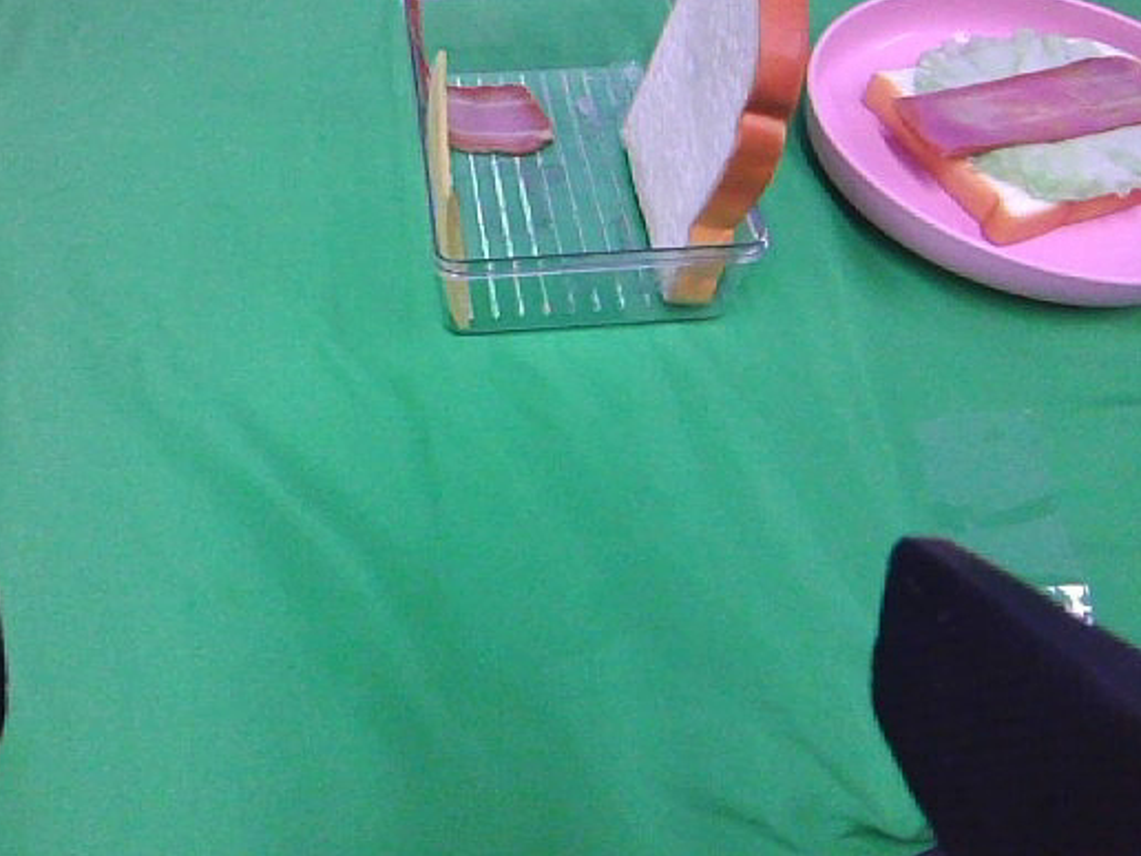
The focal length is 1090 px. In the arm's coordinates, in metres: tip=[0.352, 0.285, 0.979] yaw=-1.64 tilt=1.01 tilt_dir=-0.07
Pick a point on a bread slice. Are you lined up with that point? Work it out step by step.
Bread slice: at (719, 89)
Where the gripper would land, going straight down: below the picture
Gap right in the picture ≈ 0.111 m
Gap up in the picture ≈ 0.279 m
Picture right, in the arm's axes = (cos(yaw), sin(yaw)) = (cos(-1.64), sin(-1.64)) = (-0.069, -0.998)
Picture up, in the arm's axes = (-sin(yaw), cos(yaw)) = (0.998, -0.069)
Move = gap right × picture right + gap up × picture up = 0.111 × (-0.069, -0.998) + 0.279 × (0.998, -0.069) = (0.271, -0.130) m
New position = tip + move = (0.352, 0.285) + (0.271, -0.130) = (0.623, 0.155) m
Distance to move = √(0.271² + (-0.130)²) = 0.301 m
Lined up (within 0.02 m)? 0.301 ≥ 0.02, so no
